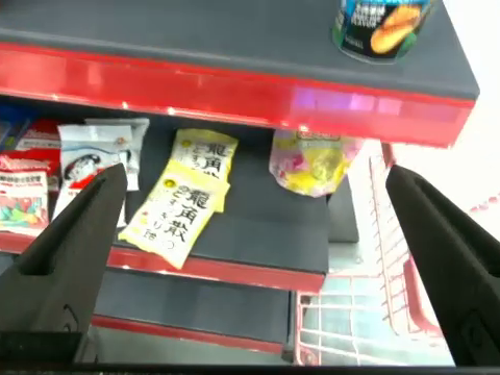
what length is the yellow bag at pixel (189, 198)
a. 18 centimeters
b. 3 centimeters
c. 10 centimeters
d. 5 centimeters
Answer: a.
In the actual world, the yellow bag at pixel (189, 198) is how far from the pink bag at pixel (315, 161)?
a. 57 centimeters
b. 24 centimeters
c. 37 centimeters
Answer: b.
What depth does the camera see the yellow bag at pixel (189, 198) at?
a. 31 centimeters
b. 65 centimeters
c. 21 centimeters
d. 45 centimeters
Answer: b.
